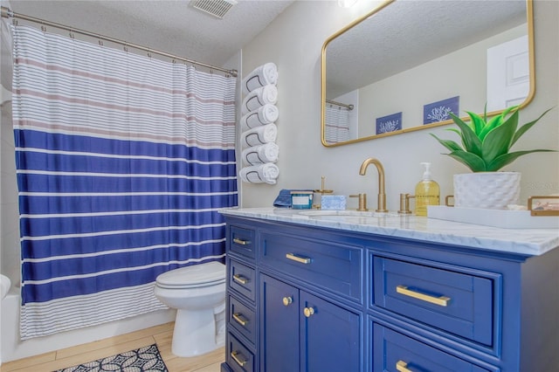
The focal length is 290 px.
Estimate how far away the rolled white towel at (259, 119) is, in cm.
197.3
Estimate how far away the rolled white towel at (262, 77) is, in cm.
197.8
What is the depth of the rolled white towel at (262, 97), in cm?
197.8
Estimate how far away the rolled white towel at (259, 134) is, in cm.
198.8
